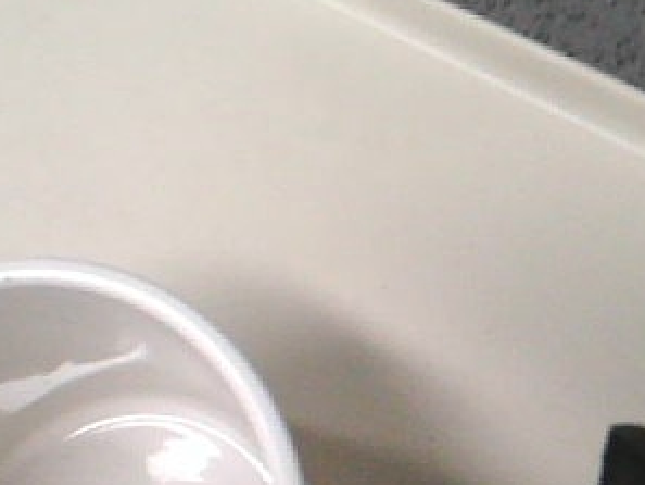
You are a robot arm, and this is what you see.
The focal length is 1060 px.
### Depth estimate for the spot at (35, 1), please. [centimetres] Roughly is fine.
30

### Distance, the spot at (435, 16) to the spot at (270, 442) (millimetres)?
145

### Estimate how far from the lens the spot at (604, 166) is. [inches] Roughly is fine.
10

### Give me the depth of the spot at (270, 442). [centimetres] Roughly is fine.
17

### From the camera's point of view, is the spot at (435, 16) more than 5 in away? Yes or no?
yes

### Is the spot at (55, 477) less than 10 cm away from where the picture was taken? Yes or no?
no

